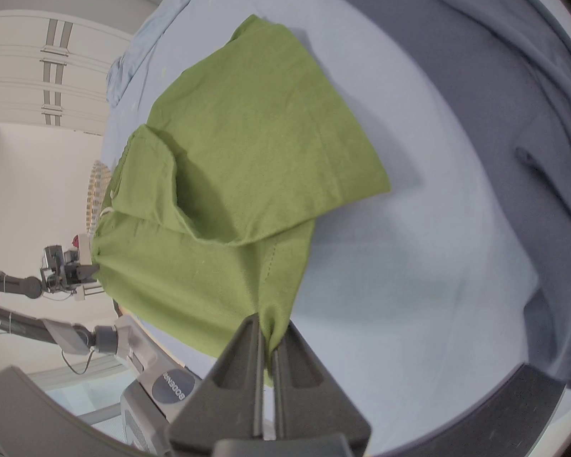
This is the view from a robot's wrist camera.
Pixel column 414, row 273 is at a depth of 3.6 in.
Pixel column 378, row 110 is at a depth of 3.8 in.
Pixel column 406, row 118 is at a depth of 3.5 in.
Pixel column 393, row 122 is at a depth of 3.7 in.
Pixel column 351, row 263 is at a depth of 4.3 in.
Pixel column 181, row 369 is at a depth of 9.9 in.
